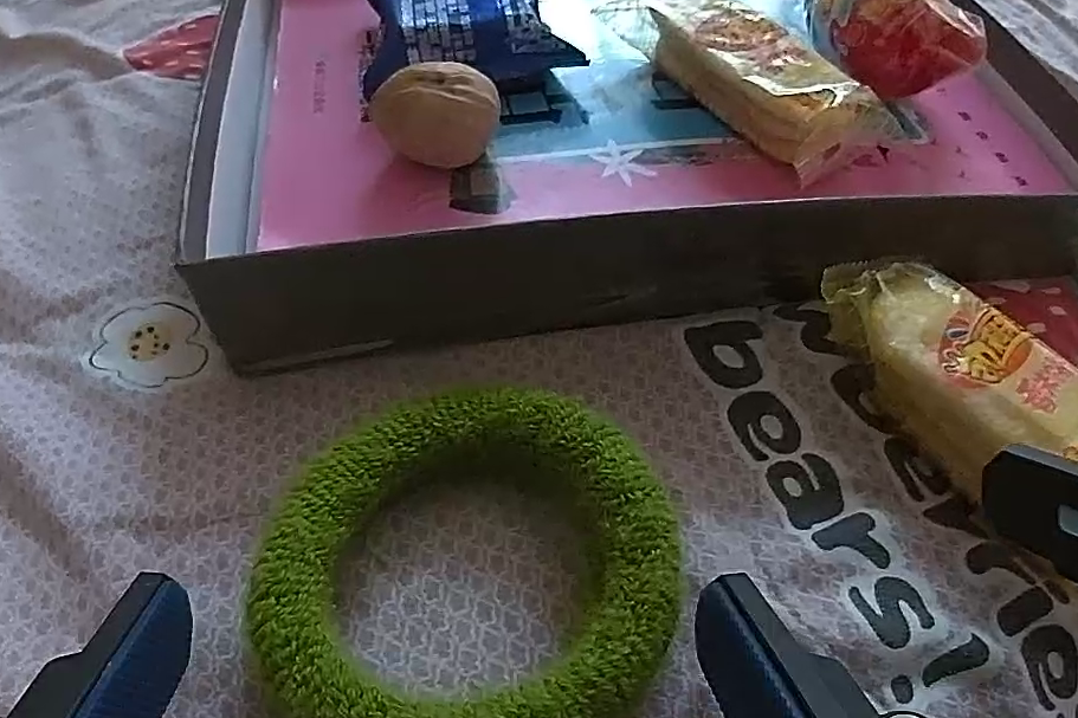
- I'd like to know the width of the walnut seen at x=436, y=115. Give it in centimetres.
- Around 3.6cm.
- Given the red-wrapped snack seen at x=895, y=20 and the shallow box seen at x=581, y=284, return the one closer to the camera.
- The shallow box.
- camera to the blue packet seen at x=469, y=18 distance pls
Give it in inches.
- Around 8.3in.
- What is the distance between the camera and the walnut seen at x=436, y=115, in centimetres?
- Around 18.4cm.
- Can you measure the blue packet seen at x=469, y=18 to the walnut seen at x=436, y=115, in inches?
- Around 2.1in.
